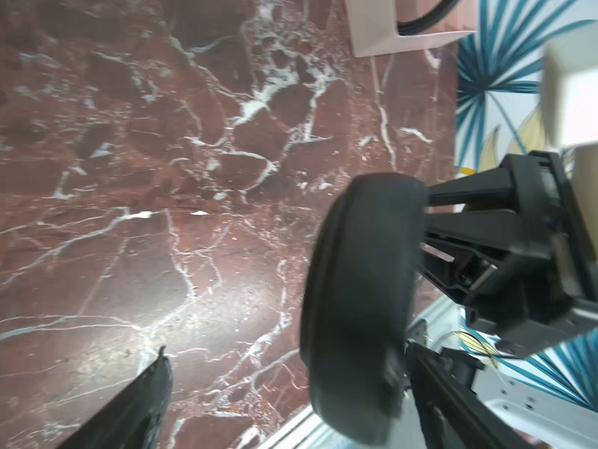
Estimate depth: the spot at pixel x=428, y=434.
Looks like 8.5 centimetres.

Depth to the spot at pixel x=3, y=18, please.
The camera is 16.5 centimetres from the spot at pixel x=3, y=18.

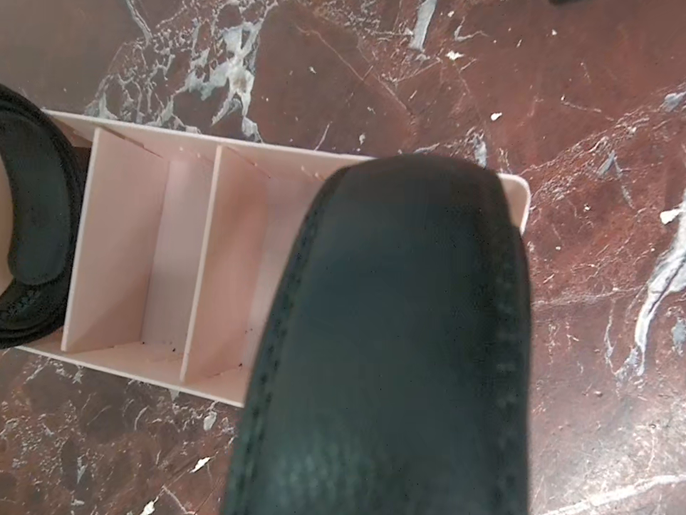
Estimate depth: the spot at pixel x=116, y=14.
Looks like 33.8 centimetres.

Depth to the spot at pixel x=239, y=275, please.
The camera is 27.6 centimetres from the spot at pixel x=239, y=275.

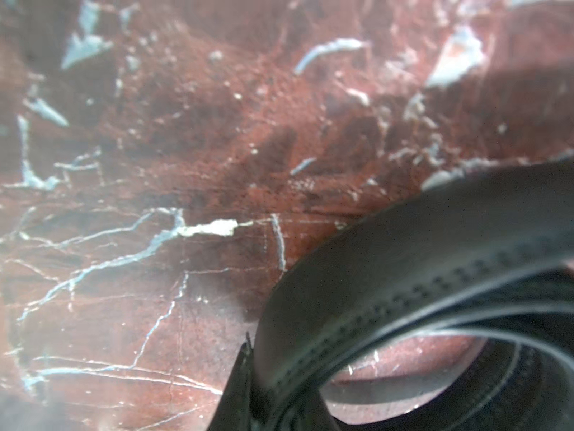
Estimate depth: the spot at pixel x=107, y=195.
Looks like 7.4 centimetres.

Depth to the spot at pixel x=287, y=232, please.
The camera is 8.5 centimetres from the spot at pixel x=287, y=232.

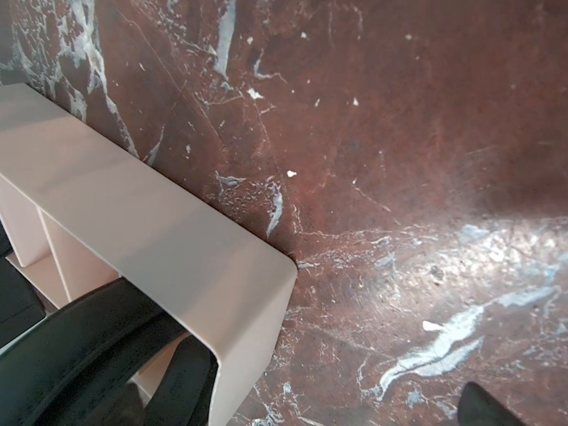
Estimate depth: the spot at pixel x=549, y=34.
Looks like 9.1 centimetres.

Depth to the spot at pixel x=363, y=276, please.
The camera is 16.7 centimetres from the spot at pixel x=363, y=276.

